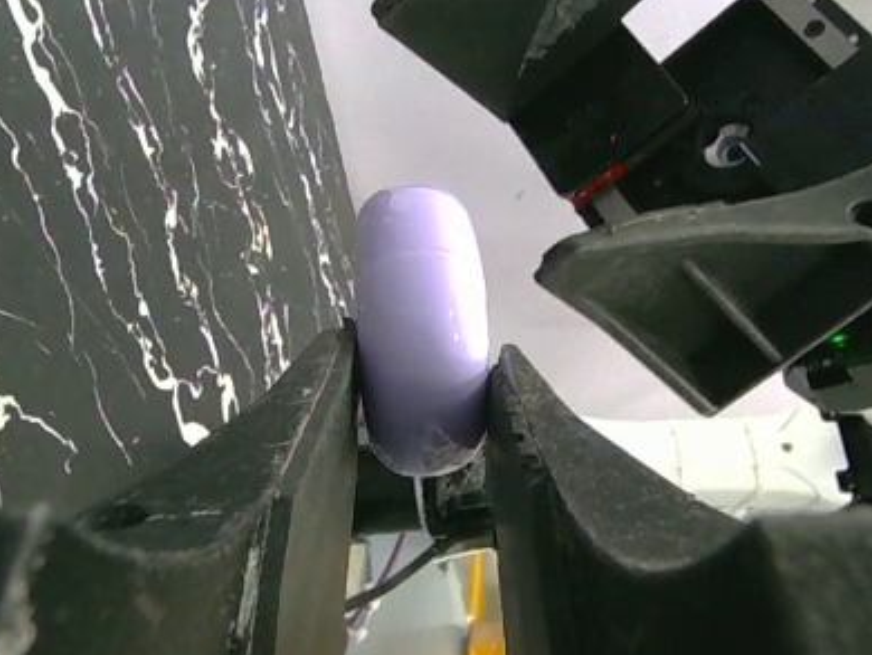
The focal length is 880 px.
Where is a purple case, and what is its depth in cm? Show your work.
Position in the image: (421, 327)
Edge pixels: (413, 189), (432, 474)
Size in pixels = √((432 - 413)² + (474 - 189)²) = 286 px
Actual size ≈ 4.5 cm
Depth = focal length × actual size / size in pixels = 880 × 4.5 / 286 = 13.8 cm
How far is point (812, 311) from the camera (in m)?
0.221
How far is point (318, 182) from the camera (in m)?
0.676
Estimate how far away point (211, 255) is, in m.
0.465
